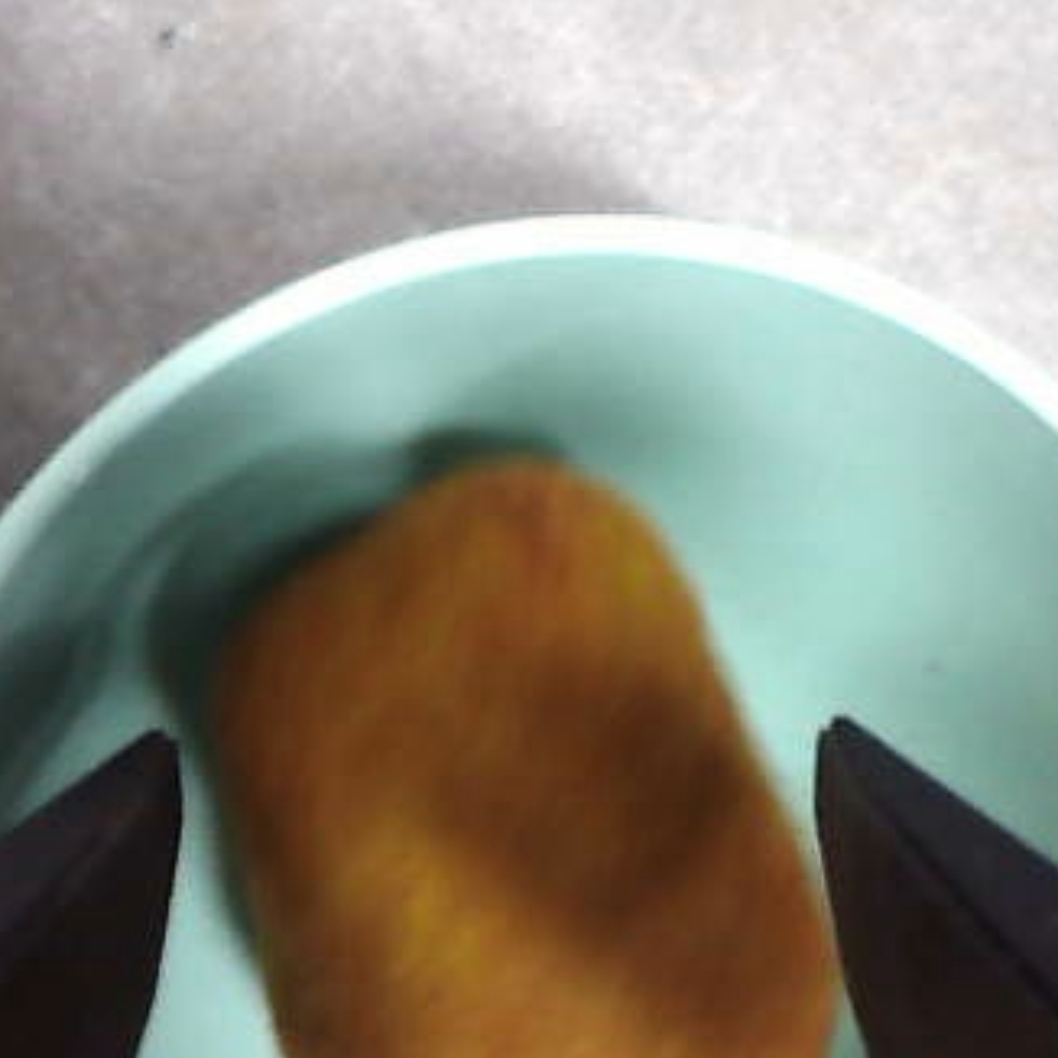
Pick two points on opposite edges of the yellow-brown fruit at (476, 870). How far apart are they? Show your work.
Physical size ≈ 5.0 cm
Opposite edges: (256, 959), (762, 757)
Apparent size = √((762 - 256)² + (959 - 757)²) = 545 px
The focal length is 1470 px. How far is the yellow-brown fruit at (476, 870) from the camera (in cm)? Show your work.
Depth = focal length × physical size / apparent size = 1470 × 5.0 / 545 = 13.5 cm
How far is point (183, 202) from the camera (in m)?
0.173
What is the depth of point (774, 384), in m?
0.143
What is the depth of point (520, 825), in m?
0.126
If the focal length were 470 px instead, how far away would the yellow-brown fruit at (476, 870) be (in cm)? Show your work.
Depth = focal length × physical size / apparent size = 470 × 5.0 / 545 = 4.3 cm
